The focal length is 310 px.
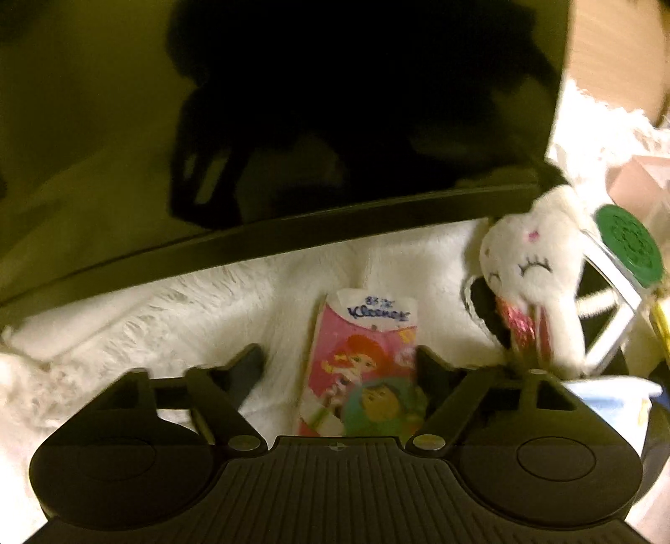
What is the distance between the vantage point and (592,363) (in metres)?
0.116

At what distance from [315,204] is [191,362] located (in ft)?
0.359

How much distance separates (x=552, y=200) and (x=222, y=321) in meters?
0.196

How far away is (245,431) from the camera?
65 mm

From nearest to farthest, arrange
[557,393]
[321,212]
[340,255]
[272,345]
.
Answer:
[557,393], [321,212], [272,345], [340,255]

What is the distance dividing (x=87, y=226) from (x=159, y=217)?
0.118 ft

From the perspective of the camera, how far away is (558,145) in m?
0.192

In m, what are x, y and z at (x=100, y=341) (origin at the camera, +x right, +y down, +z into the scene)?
(-0.158, 0.042, 0.162)

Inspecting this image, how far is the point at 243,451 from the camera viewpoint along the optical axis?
58mm

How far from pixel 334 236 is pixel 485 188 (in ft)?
0.235

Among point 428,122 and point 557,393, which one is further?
point 428,122

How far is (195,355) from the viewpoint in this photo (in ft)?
0.522

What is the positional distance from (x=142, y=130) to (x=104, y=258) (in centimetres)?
6.9

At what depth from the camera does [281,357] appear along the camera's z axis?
157mm

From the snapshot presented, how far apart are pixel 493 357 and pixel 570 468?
0.148 meters

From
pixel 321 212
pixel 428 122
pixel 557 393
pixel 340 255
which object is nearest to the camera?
pixel 557 393

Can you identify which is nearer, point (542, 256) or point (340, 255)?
point (542, 256)

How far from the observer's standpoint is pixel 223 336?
16.8 centimetres

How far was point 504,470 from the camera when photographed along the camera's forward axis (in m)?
0.047

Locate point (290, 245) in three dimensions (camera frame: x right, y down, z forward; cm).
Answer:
(-2.0, -1.4, 13.3)

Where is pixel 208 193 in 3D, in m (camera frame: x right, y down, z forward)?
(-0.047, -0.031, 0.105)

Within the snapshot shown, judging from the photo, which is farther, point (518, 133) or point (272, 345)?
point (272, 345)

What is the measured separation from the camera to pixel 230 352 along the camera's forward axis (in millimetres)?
158
